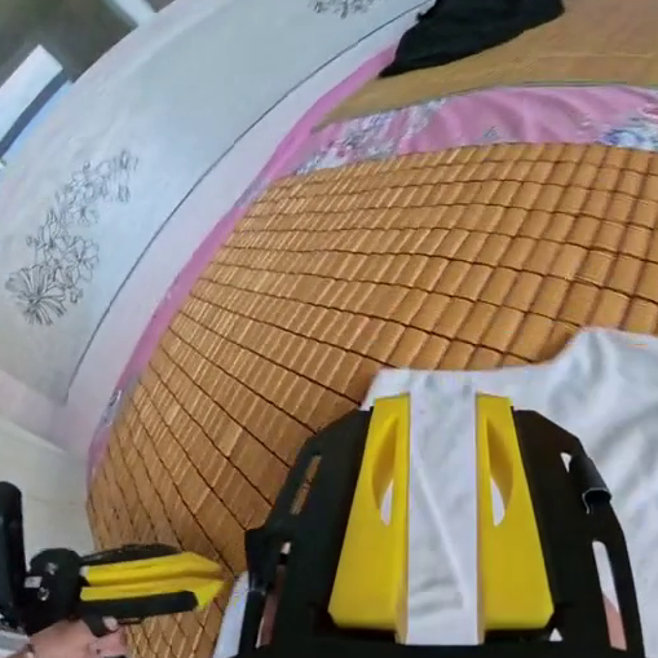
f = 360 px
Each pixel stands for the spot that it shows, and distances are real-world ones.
The point at <374, 207> lies at a distance from the point at <361, 323> of about 18.7 cm.
The estimated distance from the point at <559, 383> to the point at <546, 228> is 14.1 cm.
From the camera's viewpoint, the farther of the point at <374, 207> and the point at <438, 269> is the point at <374, 207>.
Relative to the camera, the point at <361, 323> is deeper than the point at <546, 228> by 7.4 cm.
Ranking the point at <323, 329> and the point at <559, 383> by depth, the farther comes out as the point at <323, 329>.
